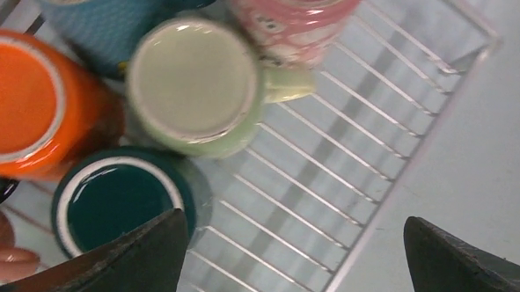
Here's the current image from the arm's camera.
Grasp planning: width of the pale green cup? 8.3 centimetres.
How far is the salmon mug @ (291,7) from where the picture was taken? 20.1 centimetres.
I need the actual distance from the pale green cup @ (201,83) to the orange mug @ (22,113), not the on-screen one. 10.0 centimetres.
